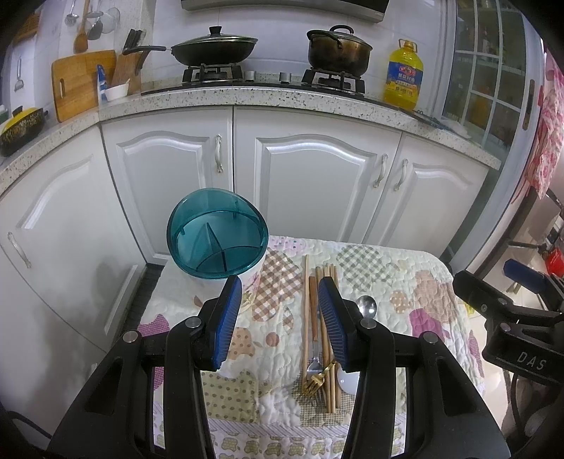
- From the camera's point of view, which is nearer: the surface at 255,368 or the surface at 375,124?
- The surface at 255,368.
- Give the depth of the surface at 224,110 relative to the camera.
- 46 centimetres.
- Estimate the distance between the camera and the surface at 443,147.
- 47 centimetres.
- From where this photo was taken, how far away is the surface at 200,345?
- 7 centimetres.
- how about the surface at 143,129, is it farther than 40 centimetres from the camera
Return a boolean.
- True
- So how far away from us is the surface at 419,294 in this picture?
- 33 centimetres.
- I'd like to know the distance between the surface at 224,110 and the surface at 419,294.
- 58 centimetres.
- What is the direct line distance between the surface at 200,345 and the surface at 375,124?
- 57 centimetres.
